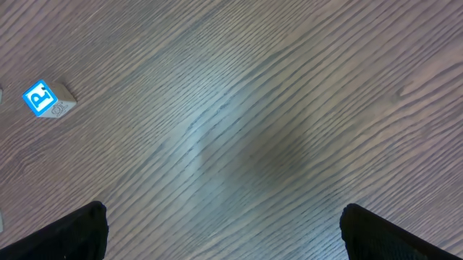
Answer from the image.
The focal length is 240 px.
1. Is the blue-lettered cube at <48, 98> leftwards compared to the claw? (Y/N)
Y.
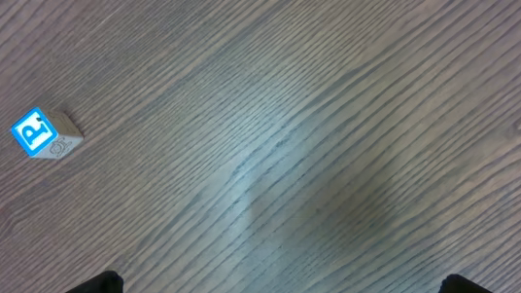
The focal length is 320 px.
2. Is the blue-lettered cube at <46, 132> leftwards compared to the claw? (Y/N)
Y.
